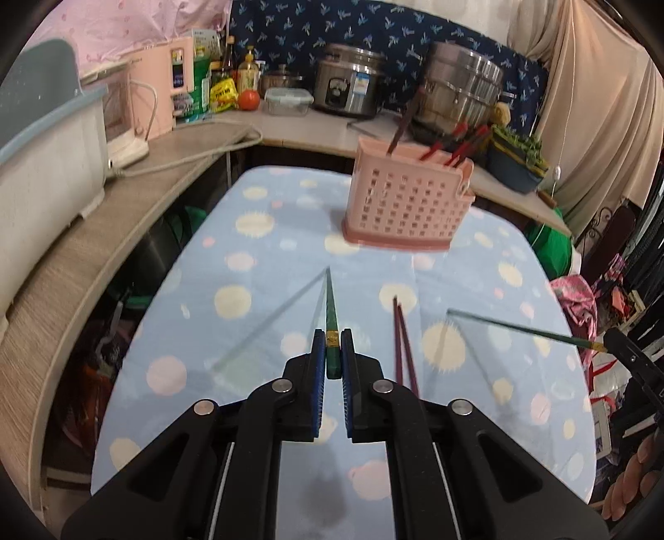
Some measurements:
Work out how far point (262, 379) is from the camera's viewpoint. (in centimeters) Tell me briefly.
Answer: Looking through the camera, point (262, 379) is about 22.5 centimeters away.
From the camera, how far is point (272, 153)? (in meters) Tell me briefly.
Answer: Point (272, 153) lies at roughly 0.593 meters from the camera.
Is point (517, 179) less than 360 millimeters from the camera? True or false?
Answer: False.
